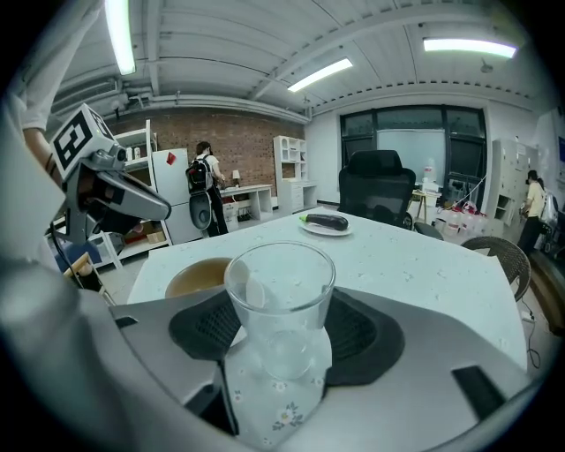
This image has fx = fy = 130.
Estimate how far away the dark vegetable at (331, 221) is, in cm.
42.1
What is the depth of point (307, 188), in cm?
370.7
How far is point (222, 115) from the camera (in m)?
2.279
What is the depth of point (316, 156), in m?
3.632
